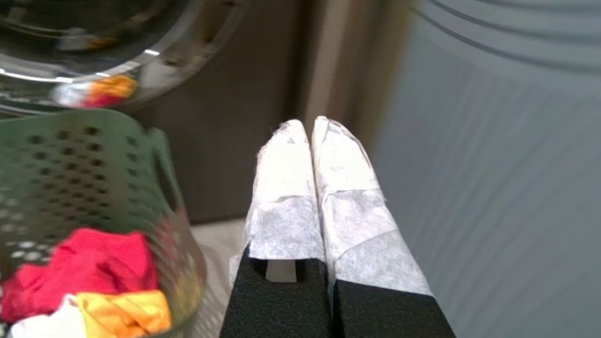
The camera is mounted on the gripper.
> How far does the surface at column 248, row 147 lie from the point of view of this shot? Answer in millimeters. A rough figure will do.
Around 837 mm.
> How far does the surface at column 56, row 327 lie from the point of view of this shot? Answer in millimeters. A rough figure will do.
Around 591 mm.
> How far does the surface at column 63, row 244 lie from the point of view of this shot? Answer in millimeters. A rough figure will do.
Around 734 mm.
